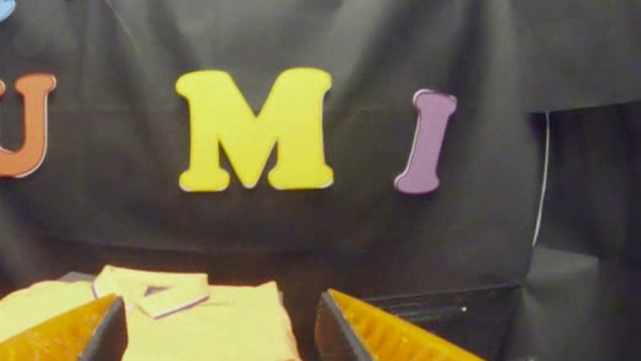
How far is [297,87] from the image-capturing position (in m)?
0.883

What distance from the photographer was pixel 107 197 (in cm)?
85.0

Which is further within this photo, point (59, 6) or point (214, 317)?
point (59, 6)

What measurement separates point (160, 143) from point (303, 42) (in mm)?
441

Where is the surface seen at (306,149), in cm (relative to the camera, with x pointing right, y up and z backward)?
(-3.3, 8.2, -90.9)

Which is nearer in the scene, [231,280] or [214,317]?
[214,317]

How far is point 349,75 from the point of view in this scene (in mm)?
892

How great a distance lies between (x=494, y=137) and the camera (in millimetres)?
989

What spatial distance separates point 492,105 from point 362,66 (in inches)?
15.57

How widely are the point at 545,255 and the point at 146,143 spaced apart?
112.1cm

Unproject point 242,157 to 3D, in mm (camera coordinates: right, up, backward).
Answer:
(-180, 62, -884)

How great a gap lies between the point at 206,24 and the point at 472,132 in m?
0.752

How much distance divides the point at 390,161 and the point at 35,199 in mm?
929

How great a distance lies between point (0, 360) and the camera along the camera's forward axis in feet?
0.228

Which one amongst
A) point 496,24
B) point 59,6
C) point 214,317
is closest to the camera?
point 214,317

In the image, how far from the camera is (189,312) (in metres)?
0.462

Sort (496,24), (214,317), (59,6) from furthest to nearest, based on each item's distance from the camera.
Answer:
(496,24), (59,6), (214,317)

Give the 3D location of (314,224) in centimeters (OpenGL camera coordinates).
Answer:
(-1.2, -12.4, -95.3)

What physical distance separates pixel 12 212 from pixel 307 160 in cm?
81.5

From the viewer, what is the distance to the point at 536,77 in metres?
0.928

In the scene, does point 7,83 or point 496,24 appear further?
point 496,24

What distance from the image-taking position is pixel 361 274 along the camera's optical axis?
39.62 inches

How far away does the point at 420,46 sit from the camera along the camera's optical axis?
0.925 meters
